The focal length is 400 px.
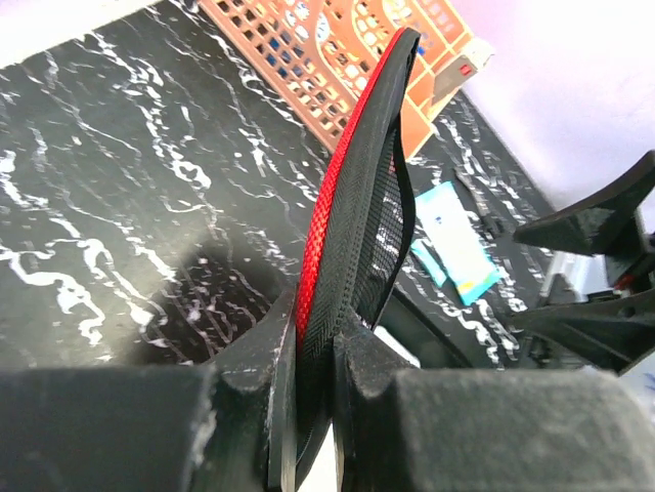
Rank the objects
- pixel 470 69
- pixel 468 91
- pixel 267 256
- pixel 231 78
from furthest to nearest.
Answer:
1. pixel 468 91
2. pixel 470 69
3. pixel 231 78
4. pixel 267 256

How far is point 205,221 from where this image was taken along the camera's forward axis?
16.88 inches

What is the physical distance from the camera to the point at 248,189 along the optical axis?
18.33 inches

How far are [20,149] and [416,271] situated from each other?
0.473 m

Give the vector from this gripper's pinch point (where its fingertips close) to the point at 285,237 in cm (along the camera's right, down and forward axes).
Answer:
(-4.0, -3.2, 32.5)

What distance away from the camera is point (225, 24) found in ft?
1.644

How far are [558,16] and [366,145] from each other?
732mm

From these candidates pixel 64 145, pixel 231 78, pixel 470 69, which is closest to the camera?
pixel 64 145

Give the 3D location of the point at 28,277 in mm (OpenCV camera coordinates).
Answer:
(-246, 24, 335)

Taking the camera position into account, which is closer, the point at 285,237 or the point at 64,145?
the point at 64,145

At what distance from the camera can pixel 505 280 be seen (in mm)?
672

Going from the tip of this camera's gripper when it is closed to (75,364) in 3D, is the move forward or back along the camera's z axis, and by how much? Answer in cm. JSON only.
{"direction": "forward", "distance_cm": 18.6}

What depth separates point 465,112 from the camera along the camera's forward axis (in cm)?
74.8

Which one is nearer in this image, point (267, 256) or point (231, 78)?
point (267, 256)

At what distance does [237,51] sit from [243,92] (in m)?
0.060

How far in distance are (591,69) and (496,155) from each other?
0.197m

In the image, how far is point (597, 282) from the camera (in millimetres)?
837

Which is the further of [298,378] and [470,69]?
[470,69]

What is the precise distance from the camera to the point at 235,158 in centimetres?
46.9

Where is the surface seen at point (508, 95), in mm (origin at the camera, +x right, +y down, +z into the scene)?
(361, -293, 764)

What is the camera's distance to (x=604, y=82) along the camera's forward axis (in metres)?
0.673

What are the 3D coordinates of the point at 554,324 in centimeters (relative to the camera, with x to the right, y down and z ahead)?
(17.4, 5.6, 29.6)

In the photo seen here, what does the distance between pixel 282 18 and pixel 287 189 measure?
19.3cm

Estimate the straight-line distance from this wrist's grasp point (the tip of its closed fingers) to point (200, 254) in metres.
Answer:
0.294

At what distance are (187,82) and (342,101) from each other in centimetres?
18.2

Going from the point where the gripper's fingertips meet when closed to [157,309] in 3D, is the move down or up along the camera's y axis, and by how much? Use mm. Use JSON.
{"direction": "down", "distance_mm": 38}

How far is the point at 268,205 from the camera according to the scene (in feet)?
1.556
